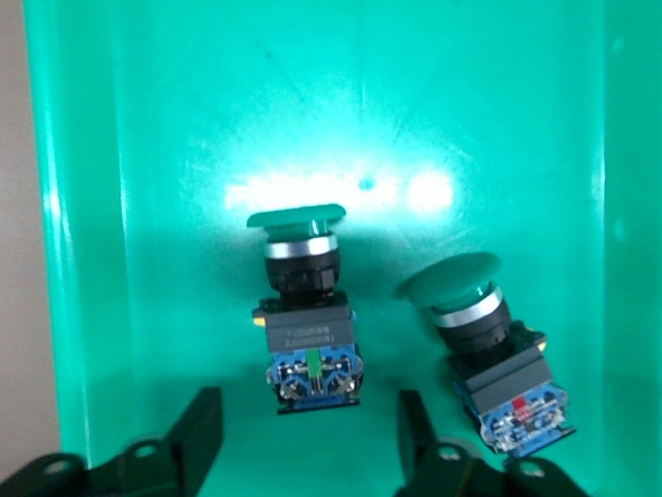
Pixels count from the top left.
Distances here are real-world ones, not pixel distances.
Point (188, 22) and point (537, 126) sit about 157 millimeters from each other.
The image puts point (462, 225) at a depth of 189 millimeters.
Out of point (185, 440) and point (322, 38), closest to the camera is point (185, 440).
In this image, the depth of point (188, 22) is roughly 184 millimeters.
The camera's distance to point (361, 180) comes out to 188 millimeters.
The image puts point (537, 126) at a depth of 187 millimeters.
